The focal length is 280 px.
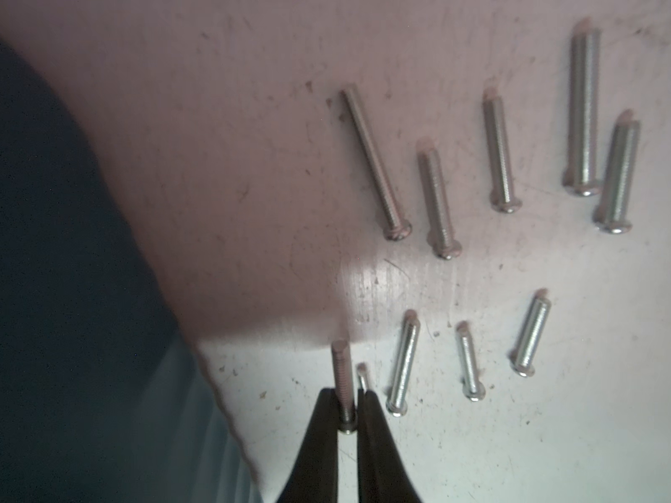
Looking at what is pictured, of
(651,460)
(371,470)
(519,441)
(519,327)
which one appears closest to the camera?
(371,470)

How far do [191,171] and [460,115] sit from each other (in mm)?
74

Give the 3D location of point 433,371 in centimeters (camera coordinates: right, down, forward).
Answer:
(4.0, 4.6, 11.4)

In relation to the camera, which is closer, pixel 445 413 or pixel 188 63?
pixel 188 63

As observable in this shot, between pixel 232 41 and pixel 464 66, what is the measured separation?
5.7 cm

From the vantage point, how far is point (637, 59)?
7.1 centimetres

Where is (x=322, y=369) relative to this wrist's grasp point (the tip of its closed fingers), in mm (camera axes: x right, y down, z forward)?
(-9, -6, 13)

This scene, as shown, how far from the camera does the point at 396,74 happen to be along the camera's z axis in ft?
0.23

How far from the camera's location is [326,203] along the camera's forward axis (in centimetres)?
8.2

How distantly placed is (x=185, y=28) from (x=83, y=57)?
0.02 metres

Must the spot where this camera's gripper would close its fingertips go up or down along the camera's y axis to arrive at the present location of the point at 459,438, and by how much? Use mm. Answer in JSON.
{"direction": "down", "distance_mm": 36}

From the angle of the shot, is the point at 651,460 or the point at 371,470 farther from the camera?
the point at 651,460

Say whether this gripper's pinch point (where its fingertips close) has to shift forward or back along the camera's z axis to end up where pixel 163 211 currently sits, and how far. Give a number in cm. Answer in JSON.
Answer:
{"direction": "back", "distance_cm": 1.7}

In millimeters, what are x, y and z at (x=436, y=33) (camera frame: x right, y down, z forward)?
(25, -50, 66)

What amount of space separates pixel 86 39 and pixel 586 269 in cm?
15.8

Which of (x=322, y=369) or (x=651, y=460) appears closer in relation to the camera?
(x=322, y=369)

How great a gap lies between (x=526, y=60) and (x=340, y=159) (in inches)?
2.10

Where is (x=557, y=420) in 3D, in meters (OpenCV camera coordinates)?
(0.110, 0.078, 0.135)

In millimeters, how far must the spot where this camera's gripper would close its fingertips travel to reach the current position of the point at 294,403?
30

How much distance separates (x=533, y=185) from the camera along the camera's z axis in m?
0.08

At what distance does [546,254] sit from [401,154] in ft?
0.21

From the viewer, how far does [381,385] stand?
115mm

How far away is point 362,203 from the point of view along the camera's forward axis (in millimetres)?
82

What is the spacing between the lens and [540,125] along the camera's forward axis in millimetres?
77

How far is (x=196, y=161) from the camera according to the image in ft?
0.25

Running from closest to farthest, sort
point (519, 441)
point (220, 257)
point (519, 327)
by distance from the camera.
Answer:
point (220, 257)
point (519, 327)
point (519, 441)

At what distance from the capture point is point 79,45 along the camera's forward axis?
0.207ft
